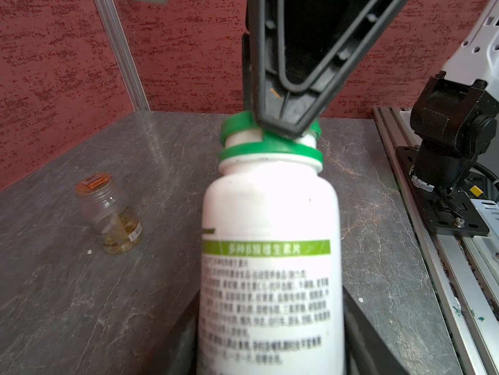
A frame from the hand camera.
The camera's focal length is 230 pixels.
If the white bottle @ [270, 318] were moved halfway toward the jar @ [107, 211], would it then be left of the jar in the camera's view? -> No
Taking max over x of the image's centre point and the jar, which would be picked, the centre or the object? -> The centre
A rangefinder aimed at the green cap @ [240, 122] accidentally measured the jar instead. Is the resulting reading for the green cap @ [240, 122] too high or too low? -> Too high
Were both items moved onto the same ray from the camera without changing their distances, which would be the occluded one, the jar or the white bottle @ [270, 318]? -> The jar
